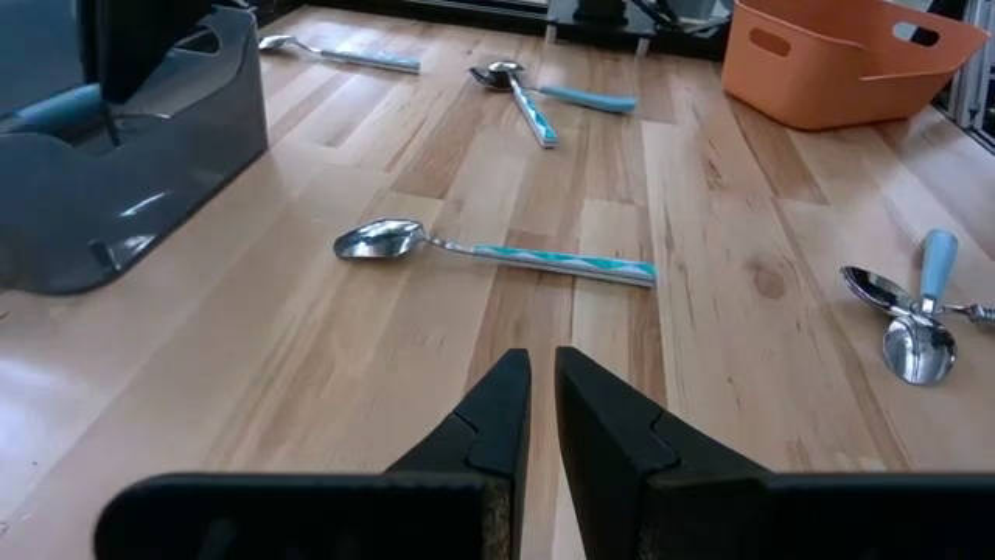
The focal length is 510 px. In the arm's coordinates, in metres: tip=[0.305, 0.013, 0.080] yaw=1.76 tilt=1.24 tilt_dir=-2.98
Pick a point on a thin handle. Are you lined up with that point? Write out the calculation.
Thin handle: pixel (633, 273)
Going straight down, the gripper lands at: (509, 553)
Offset right in the image ≈ 0.067 m
Offset up in the image ≈ 0.141 m
Image right, in the arm's axes = (cos(yaw), sin(yaw)) = (cos(1.76), sin(1.76)) = (-0.188, 0.982)
Image up, in the arm's axes = (-sin(yaw), cos(yaw)) = (-0.982, -0.188)
Move = offset right * image right + offset up * image up = 0.067 * (-0.188, 0.982) + 0.141 * (-0.982, -0.188) = (-0.151, 0.039) m
Goal = tip + move = (0.305, 0.013) + (-0.151, 0.039) = (0.154, 0.052) m
Length of the move = sqrt((-0.151)^2 + 0.039^2) = 0.156 m
Lined up (within 0.02 m)? 0.156 >= 0.02, so no
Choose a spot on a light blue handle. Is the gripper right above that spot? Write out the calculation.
Light blue handle: pixel (610, 103)
Going straight down, the gripper lands at: (509, 553)
Offset right in the image ≈ 0.091 m
Offset up in the image ≈ 0.372 m
Image right, in the arm's axes = (cos(yaw), sin(yaw)) = (cos(1.76), sin(1.76)) = (-0.188, 0.982)
Image up, in the arm's axes = (-sin(yaw), cos(yaw)) = (-0.982, -0.188)
Move = offset right * image right + offset up * image up = 0.091 * (-0.188, 0.982) + 0.372 * (-0.982, -0.188) = (-0.382, 0.019) m
Goal = tip + move = (0.305, 0.013) + (-0.382, 0.019) = (-0.077, 0.032) m
Length of the move = sqrt((-0.382)^2 + 0.019^2) = 0.382 m
Lined up (within 0.02 m)? 0.382 >= 0.02, so no
